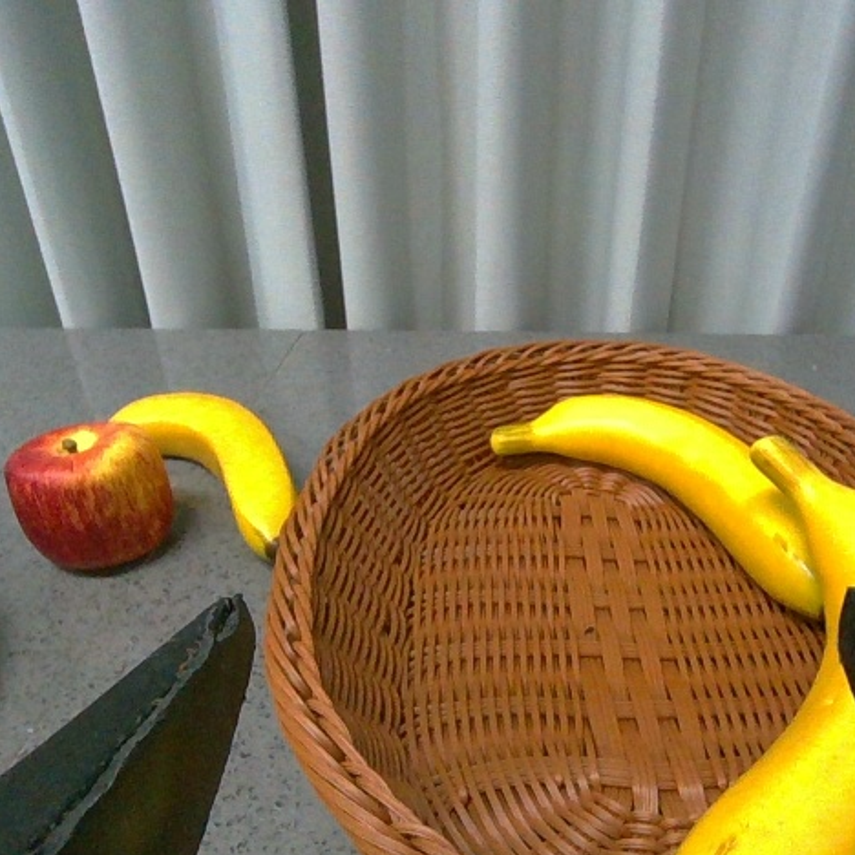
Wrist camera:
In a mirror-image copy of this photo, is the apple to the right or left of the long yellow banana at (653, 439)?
right

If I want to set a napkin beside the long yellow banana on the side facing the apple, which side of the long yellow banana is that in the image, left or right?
left

